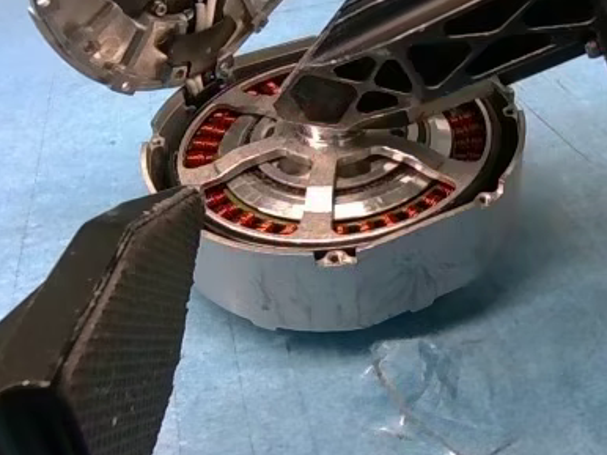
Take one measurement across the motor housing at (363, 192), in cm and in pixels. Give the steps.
Real span: about 9.4 cm
Opposite edges: (143, 169), (513, 208)
Span in the image = sqrt((513 - 143)^2 + (208 - 169)^2) = 372 px
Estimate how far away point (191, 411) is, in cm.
14.4
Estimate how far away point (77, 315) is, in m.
0.065
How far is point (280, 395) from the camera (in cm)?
14.5
